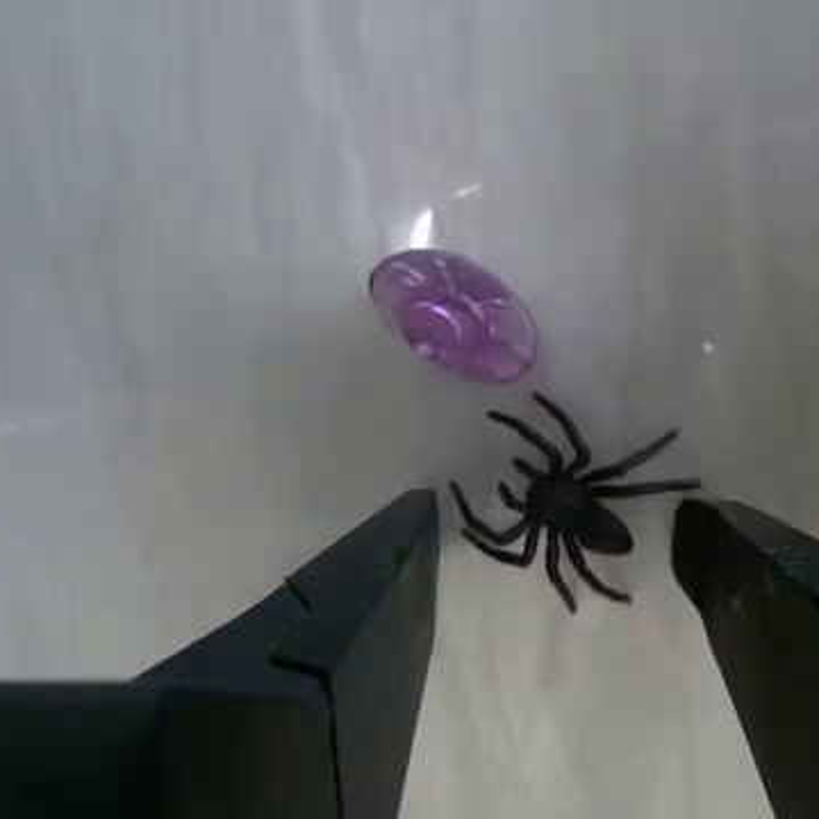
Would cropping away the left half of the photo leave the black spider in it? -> yes
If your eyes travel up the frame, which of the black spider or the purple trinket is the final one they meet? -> the purple trinket
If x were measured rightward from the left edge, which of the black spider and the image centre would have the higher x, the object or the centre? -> the object
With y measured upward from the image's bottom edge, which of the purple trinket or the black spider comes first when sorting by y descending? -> the purple trinket
